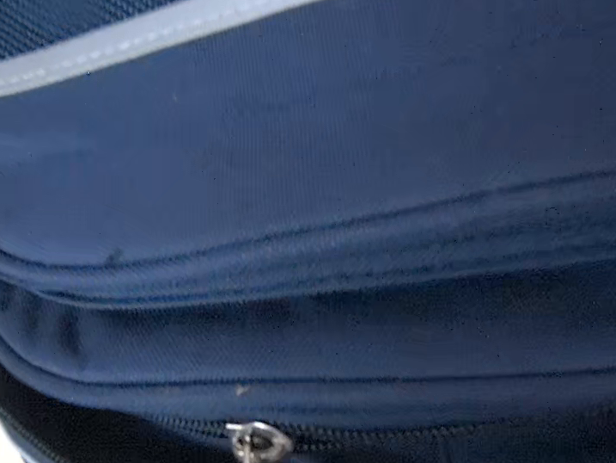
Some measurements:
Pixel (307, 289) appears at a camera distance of 11.2 cm.
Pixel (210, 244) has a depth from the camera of 11.1 cm.
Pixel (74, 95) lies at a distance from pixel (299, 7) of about 4.8 cm.
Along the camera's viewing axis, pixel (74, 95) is 11.9 cm out.
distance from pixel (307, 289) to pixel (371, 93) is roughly 3.4 cm
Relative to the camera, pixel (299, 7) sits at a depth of 10.7 cm.
